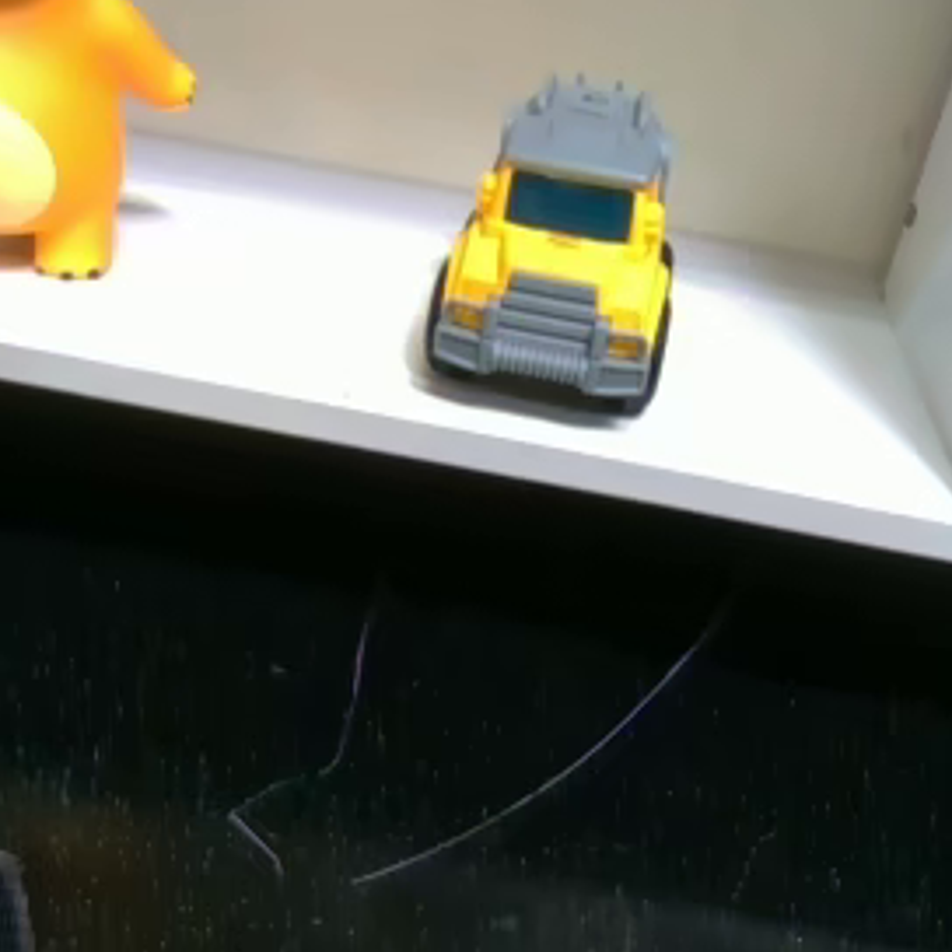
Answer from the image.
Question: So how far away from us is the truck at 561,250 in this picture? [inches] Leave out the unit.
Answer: 11.2

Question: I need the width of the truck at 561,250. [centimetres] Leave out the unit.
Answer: 5.2

